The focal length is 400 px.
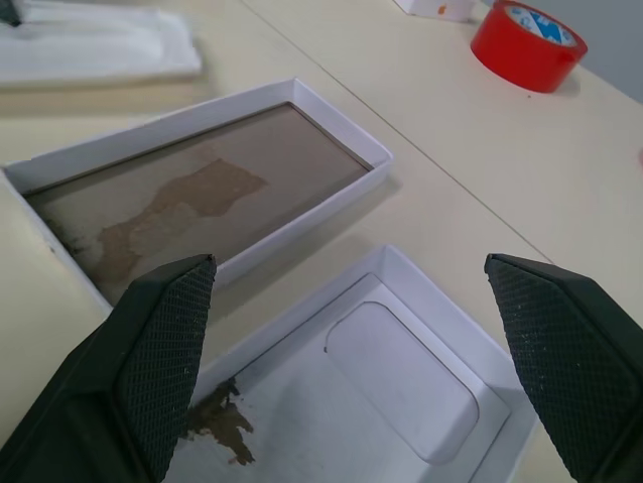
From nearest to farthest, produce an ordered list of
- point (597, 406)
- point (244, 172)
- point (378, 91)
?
1. point (597, 406)
2. point (244, 172)
3. point (378, 91)

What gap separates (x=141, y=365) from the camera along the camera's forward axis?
0.202ft

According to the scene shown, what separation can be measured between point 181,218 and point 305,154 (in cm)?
10.2

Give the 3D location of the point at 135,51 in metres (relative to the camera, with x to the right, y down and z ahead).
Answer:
(-0.131, -0.134, 0.275)

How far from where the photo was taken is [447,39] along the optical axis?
491 mm

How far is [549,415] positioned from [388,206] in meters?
0.200

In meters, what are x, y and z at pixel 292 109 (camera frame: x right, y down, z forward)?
(-0.022, -0.101, 0.303)

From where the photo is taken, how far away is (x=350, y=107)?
329mm

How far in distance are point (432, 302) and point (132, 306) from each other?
17.1cm

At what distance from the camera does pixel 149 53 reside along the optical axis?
27.8cm

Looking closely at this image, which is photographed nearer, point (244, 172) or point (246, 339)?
point (246, 339)

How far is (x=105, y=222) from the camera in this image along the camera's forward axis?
0.196 metres

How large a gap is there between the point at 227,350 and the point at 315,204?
0.110 m

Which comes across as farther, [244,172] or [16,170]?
[244,172]

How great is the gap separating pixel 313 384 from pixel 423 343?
0.067 metres

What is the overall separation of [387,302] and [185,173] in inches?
5.43

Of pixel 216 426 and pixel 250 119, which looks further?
pixel 250 119

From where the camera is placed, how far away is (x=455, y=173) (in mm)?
315

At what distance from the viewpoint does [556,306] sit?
0.243ft

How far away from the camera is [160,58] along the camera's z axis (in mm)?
276

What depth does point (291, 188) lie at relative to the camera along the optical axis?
0.826 ft

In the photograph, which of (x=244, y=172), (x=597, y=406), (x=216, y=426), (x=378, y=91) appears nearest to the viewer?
(x=597, y=406)

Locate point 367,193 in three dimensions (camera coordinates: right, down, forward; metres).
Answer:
(0.031, -0.033, 0.269)
